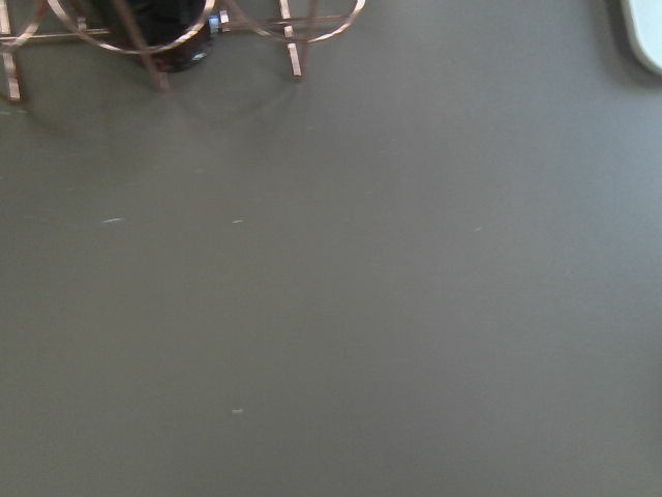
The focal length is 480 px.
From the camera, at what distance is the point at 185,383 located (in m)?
0.319

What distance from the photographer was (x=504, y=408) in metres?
0.347

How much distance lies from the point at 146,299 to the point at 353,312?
0.461 feet

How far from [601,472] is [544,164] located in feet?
0.765

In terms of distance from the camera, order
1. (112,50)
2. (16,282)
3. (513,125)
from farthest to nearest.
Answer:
(513,125)
(112,50)
(16,282)

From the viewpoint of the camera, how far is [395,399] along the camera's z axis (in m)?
0.338

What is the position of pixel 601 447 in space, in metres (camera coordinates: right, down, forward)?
(0.200, 0.146, 0.355)

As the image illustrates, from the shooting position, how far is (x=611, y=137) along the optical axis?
37.7 cm

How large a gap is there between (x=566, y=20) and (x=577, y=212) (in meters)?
0.157

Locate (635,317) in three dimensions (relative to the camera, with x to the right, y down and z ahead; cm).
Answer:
(23.2, 5.0, 36.5)

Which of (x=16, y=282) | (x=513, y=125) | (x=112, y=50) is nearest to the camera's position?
(x=16, y=282)

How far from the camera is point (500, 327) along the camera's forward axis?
13.82 inches

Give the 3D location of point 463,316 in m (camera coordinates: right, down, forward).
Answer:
(0.096, 0.047, 0.349)

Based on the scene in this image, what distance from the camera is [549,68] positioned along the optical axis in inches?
14.83

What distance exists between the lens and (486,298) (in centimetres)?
35.2

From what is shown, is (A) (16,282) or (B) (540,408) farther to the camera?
(B) (540,408)

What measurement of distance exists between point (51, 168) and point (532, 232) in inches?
13.49

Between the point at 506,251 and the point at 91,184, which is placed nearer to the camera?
the point at 91,184

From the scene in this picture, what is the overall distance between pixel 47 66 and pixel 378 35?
0.234 meters

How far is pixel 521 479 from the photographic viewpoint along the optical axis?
0.345 metres

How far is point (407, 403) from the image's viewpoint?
1.112ft

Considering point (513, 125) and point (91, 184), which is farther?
point (513, 125)

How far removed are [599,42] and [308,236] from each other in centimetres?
28.4
